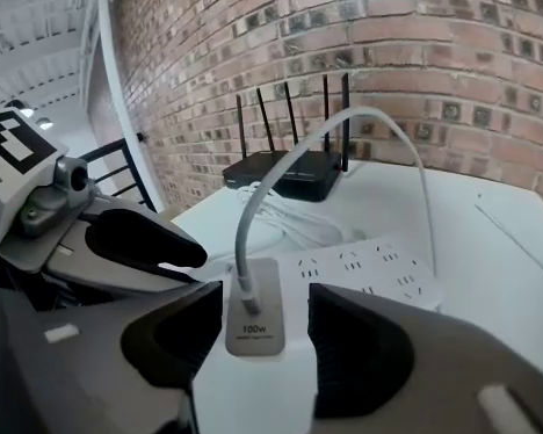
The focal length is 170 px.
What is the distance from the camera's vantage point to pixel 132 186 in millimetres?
1253

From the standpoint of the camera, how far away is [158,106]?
33.08 inches

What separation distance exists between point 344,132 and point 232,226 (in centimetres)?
28.2

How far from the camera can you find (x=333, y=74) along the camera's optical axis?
34.6cm

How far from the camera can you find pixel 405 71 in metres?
0.254

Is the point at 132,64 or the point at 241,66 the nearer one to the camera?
the point at 241,66

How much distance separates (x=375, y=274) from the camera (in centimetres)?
13.5

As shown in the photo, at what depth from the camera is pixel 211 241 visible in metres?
0.268

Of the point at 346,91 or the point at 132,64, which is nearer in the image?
the point at 346,91

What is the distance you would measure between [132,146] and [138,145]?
45 mm

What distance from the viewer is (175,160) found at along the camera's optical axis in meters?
1.047

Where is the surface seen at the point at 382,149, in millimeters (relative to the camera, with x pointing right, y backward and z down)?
(290, -391, -171)

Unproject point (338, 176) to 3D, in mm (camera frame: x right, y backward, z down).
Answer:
(149, -369, -88)

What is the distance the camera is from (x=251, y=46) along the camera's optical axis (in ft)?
1.299

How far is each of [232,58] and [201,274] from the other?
25.72 inches

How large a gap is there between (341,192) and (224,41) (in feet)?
2.082

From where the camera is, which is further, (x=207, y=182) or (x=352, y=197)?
(x=207, y=182)
